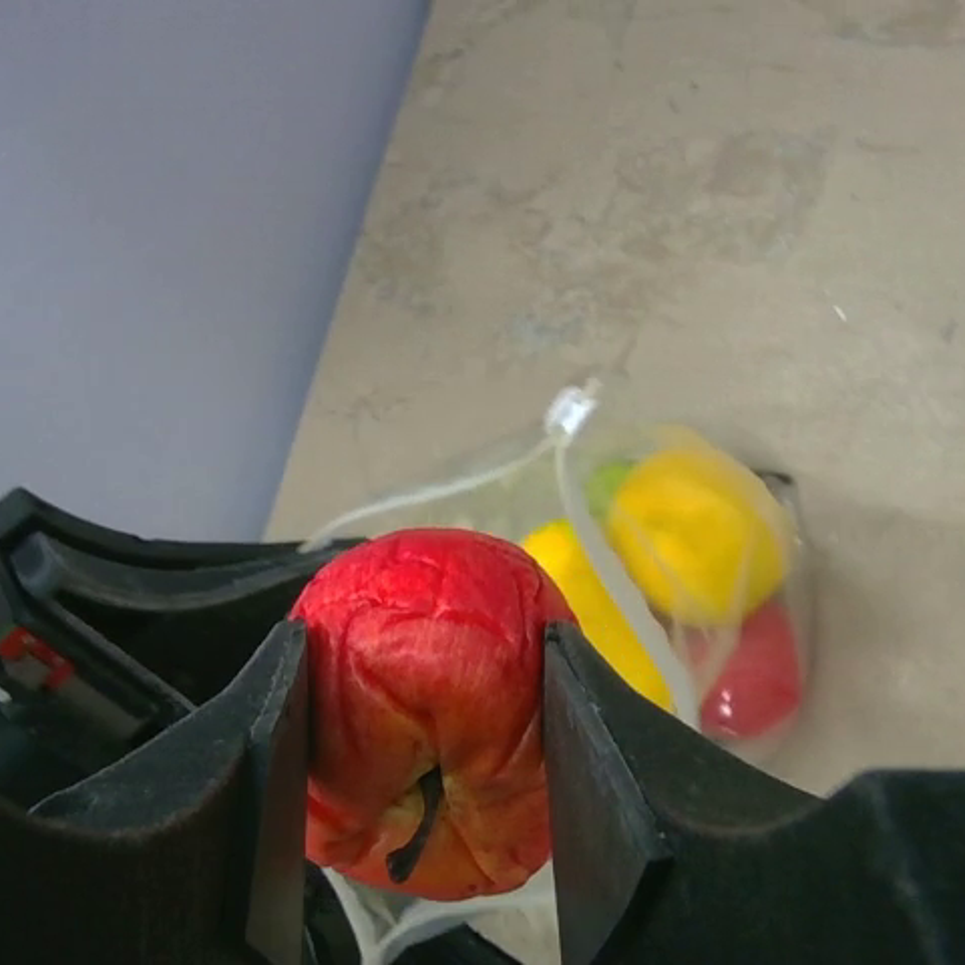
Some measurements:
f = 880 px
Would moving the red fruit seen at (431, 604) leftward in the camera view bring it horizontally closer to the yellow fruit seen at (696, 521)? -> no
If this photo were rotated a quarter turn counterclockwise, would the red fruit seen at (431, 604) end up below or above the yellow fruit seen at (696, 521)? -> below
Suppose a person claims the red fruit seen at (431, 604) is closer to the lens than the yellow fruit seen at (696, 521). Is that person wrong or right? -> right
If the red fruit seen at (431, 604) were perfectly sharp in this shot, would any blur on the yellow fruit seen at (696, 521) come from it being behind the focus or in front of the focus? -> behind the focus
